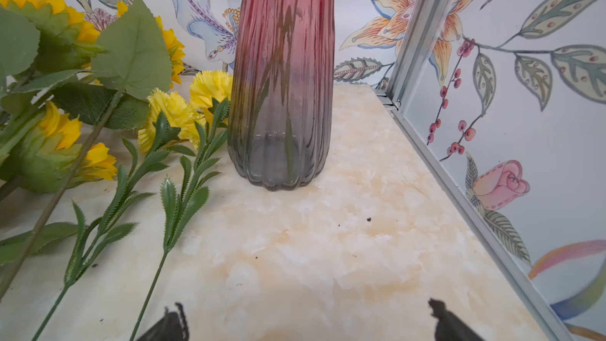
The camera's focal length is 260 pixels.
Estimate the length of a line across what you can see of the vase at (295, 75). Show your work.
Physical span ≈ 8.2 cm
Edge pixels: (233, 73), (332, 77)
Span in pixels = sqrt((332 - 233)^2 + (77 - 73)^2) = 99 px
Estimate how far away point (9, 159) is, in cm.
18.2
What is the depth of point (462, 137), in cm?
37.4
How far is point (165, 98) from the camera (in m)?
0.254
